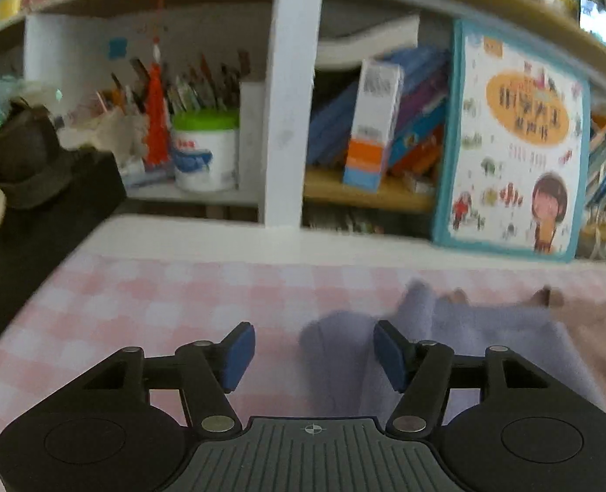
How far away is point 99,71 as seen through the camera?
0.48m

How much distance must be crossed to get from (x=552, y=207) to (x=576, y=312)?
0.505 feet

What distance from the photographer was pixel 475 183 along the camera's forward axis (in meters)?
0.33

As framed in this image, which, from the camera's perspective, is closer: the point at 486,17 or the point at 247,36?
the point at 486,17

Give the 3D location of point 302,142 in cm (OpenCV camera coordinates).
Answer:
(-0.1, -10.2, 31.2)

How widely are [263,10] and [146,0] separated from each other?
20.7 cm

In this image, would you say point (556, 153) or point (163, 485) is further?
point (556, 153)

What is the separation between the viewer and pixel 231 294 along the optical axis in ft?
0.82

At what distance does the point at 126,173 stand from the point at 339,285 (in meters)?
0.34

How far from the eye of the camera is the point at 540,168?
1.063 feet

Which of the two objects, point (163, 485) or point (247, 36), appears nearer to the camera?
point (163, 485)

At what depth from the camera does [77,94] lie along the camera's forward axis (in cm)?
43.6

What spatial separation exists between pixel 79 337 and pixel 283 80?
277mm

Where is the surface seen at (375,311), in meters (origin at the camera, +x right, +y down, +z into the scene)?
(0.057, 0.052, 0.250)

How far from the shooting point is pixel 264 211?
35.1cm

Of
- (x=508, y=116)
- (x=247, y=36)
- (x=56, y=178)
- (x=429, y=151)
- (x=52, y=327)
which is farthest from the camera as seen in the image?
(x=247, y=36)

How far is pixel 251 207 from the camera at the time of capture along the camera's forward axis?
0.42 metres

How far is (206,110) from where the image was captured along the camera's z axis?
0.42 metres

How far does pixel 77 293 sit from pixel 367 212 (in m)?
0.35

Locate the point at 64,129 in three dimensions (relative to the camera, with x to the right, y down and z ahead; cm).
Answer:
(-36.5, -17.8, 37.9)

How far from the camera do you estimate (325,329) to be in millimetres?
227

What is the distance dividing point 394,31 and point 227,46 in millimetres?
332

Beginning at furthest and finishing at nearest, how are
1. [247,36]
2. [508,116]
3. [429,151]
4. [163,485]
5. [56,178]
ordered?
[247,36] → [429,151] → [508,116] → [56,178] → [163,485]
